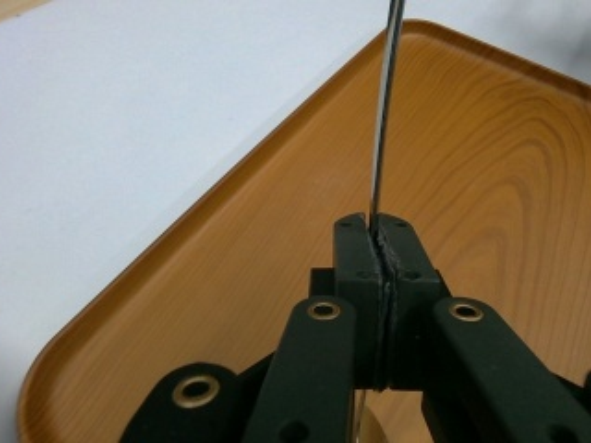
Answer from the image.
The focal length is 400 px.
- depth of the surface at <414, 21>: 33.7 centimetres
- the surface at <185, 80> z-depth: 29.9 centimetres
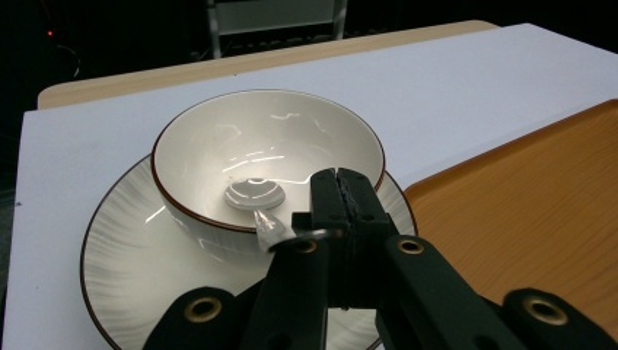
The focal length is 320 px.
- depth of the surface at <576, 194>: 25.9 centimetres
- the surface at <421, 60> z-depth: 44.4 centimetres
